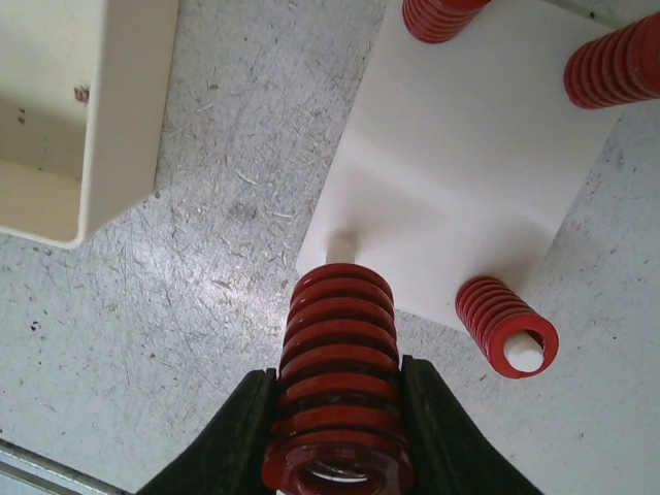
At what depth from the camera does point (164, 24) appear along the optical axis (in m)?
0.178

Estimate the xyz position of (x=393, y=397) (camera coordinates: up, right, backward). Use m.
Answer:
(-0.032, 0.014, -0.085)

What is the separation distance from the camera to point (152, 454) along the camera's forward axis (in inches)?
10.53

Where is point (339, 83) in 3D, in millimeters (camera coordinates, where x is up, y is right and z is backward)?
(82, 6, -201)

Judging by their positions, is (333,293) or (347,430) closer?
(347,430)

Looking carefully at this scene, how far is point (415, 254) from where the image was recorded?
0.207 m

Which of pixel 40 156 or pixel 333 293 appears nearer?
pixel 333 293

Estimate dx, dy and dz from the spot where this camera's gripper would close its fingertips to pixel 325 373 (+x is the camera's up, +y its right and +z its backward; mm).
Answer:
(5, -1, 9)

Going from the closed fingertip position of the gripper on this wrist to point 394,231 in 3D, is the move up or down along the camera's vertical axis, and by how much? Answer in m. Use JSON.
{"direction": "up", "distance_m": 0.040}

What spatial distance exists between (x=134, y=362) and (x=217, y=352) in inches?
2.12

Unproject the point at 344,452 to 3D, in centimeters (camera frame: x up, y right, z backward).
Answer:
(-3.9, 0.3, -7.6)

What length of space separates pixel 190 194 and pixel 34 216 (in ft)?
0.240

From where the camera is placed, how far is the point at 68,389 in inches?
10.09

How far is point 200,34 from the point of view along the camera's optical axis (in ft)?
0.646

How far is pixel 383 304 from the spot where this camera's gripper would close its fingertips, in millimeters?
25

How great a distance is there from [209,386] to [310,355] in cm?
18.7

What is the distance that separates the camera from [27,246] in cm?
23.0

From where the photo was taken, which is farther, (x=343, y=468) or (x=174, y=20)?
(x=174, y=20)

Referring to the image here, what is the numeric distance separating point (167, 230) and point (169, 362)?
3.33 inches

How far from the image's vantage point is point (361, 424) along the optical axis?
0.077 m

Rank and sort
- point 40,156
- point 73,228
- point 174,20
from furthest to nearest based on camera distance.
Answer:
point 40,156 > point 174,20 > point 73,228

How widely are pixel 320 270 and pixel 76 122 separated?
17.5 centimetres

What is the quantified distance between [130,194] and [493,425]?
0.817ft

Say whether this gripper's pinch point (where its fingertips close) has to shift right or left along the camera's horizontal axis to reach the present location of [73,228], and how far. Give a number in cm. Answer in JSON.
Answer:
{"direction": "left", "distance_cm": 10.6}

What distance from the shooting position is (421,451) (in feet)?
0.226

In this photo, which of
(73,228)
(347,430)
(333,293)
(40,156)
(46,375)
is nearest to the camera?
(347,430)

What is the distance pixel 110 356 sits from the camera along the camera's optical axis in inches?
9.78
